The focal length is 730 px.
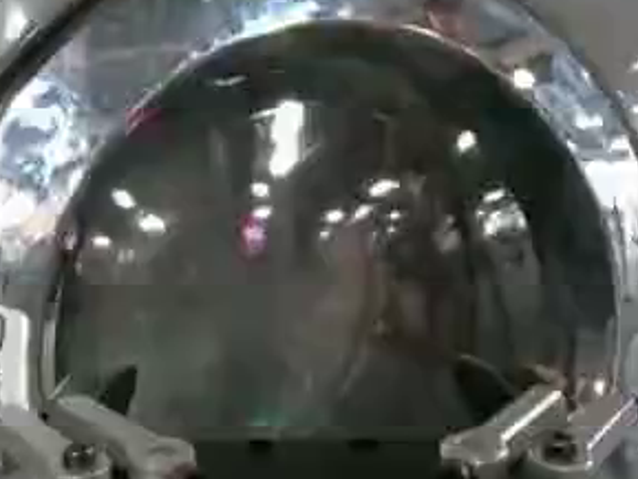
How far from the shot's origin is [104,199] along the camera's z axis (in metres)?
0.495

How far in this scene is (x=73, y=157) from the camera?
0.449 m

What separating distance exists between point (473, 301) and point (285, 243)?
16.1 centimetres

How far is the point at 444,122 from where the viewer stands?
55.8 centimetres

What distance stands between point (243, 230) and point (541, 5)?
291mm

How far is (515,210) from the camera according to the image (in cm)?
57.6

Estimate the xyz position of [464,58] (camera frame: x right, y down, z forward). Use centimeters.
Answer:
(10.4, -13.0, 52.7)

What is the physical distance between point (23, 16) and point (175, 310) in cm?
22.2

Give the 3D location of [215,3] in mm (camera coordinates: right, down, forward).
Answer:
(-68, -154, 465)

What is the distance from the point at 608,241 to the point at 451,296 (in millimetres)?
122

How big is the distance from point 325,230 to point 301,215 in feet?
0.073

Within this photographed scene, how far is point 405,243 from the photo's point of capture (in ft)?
1.869

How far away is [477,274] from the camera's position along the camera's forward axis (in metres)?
0.586

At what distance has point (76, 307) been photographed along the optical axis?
49.7 centimetres

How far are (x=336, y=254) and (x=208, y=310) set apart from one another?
104mm

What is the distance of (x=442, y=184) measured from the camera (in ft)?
1.890

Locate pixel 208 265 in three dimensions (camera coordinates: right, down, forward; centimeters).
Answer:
(-8.0, 1.9, 52.4)

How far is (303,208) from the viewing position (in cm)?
54.4
